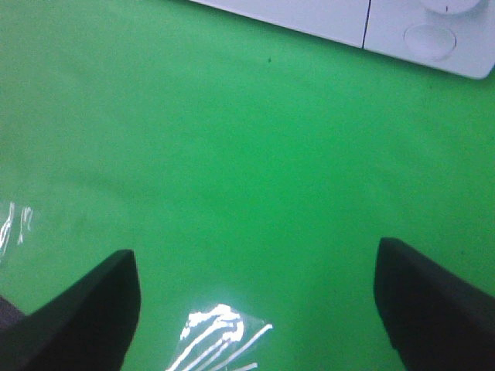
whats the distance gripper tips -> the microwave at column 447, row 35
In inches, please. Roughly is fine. 9
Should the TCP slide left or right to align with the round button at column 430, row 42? right
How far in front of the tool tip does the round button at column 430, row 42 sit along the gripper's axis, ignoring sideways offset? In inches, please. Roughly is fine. 7
